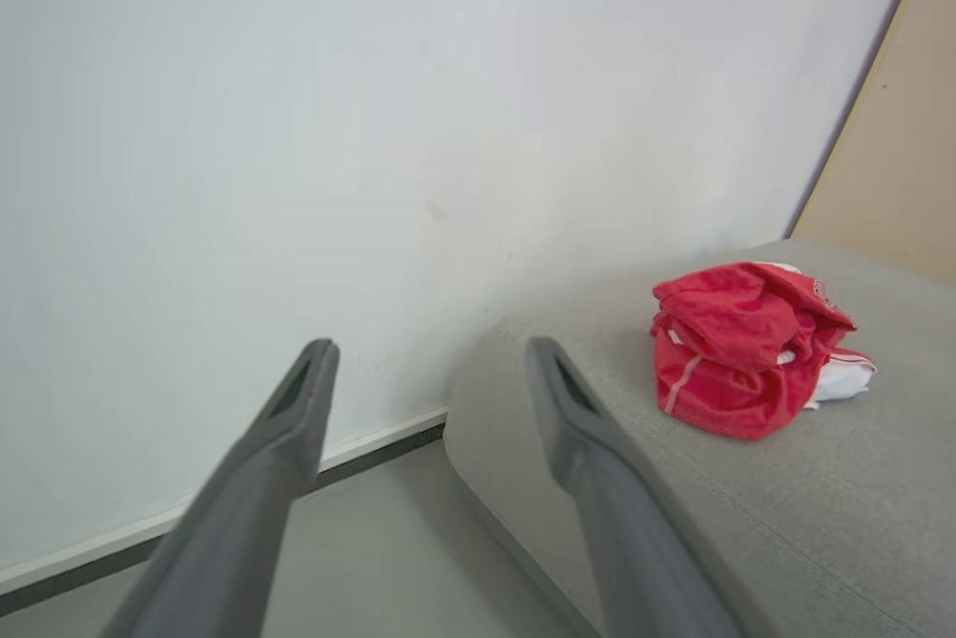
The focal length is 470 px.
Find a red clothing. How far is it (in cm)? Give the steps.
Location: (748, 314)
Edge pixels: (753, 263), (753, 438)
Apparent size = 438 − 263 = 175 px
Real size ≈ 16.1 cm
Distance from the camera = focal length × real size ÷ apparent size = 470 × 16.1 ÷ 175 = 43.2 cm
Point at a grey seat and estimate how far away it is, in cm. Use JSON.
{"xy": [862, 512], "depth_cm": 35.7}
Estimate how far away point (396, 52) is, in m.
0.48
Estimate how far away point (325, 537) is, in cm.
66.0
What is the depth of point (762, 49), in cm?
86.1
